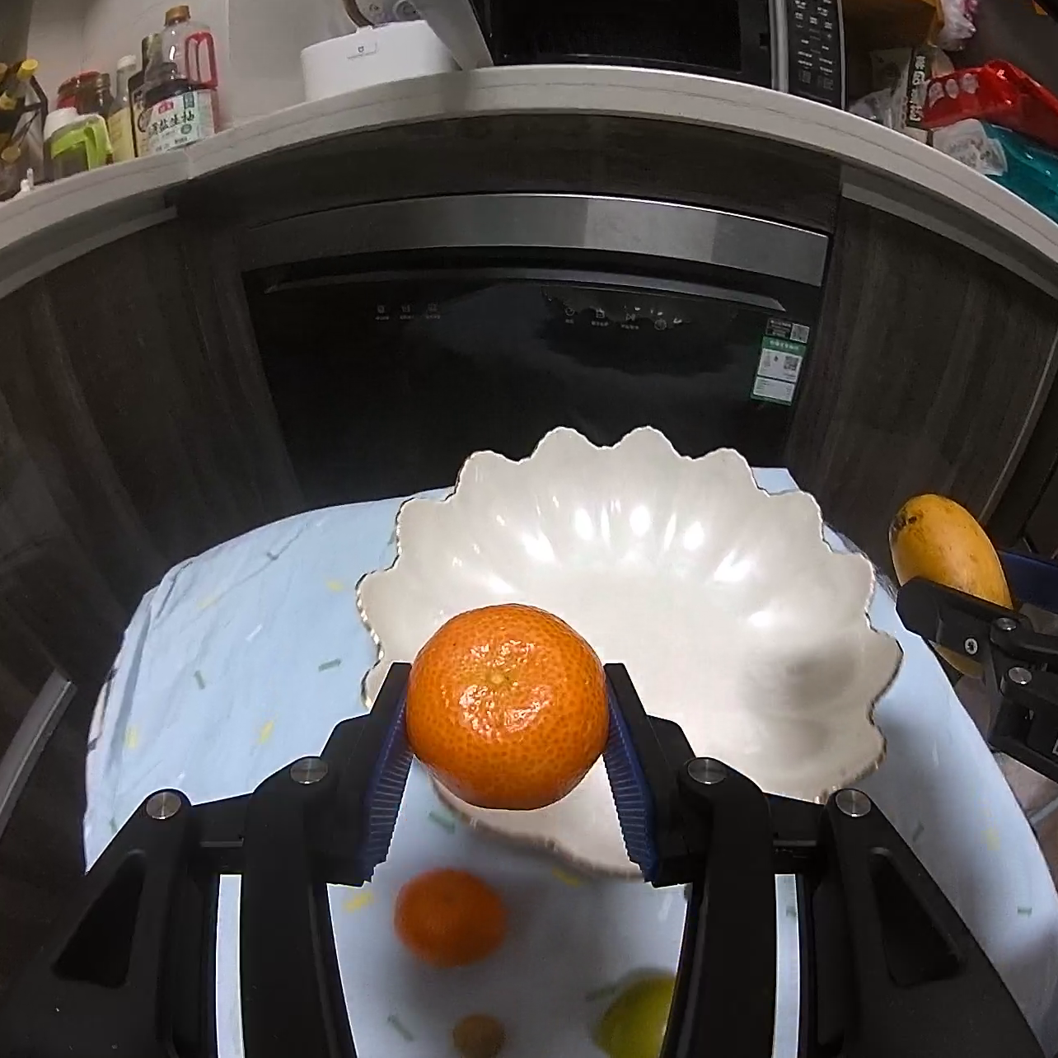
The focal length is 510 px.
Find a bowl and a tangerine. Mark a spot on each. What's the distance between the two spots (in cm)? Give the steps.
Bowl: pixel (677, 564), depth ~ 33.0 cm
Tangerine: pixel (506, 704), depth ~ 8.8 cm
Gap in the image plane ~ 11.7 cm
Depth gap = 33.0 - 8.8 = 24.2 cm
Distance = sqrt(gap in the image plane**2 + depth gap**2) = sqrt(11.7**2 + 24.2**2) = 26.9 cm
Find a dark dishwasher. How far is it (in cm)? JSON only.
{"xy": [530, 341], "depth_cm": 45.3}
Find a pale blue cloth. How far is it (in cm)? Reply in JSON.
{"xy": [241, 648], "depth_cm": 29.4}
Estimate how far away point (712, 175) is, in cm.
30.4
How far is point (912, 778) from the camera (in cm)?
20.3
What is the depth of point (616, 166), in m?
0.320
